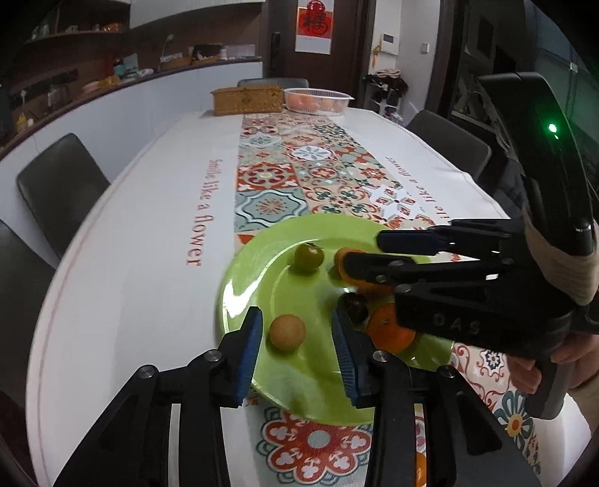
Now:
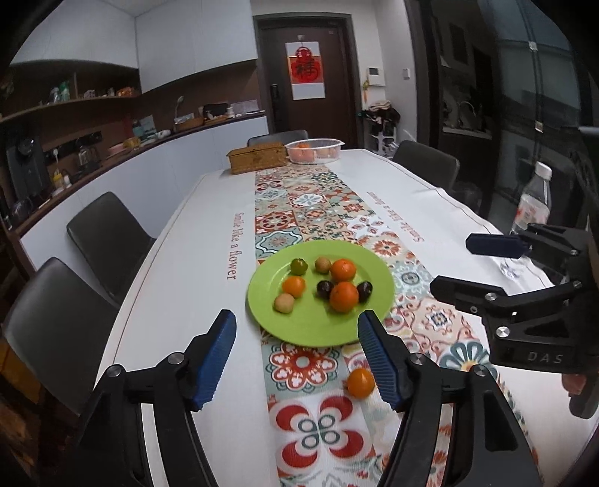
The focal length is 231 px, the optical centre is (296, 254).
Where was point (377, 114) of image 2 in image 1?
[384, 81]
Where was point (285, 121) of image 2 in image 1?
[282, 71]
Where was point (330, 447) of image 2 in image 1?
out of view
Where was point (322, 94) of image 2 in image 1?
[327, 51]
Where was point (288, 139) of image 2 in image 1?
[286, 85]
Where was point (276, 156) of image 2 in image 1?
[271, 99]
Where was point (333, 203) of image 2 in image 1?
[346, 163]
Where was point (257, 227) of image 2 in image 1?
[240, 181]
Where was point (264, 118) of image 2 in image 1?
[260, 64]
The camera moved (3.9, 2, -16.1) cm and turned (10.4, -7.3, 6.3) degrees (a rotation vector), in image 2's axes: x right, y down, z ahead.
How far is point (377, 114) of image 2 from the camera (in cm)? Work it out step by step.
In image 1: (384, 81)
Lens distortion: too large to triangulate
Depth ~ 176.0 cm
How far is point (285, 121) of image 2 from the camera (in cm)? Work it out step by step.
In image 1: (282, 71)
Lens distortion: too large to triangulate
Depth ~ 206.6 cm
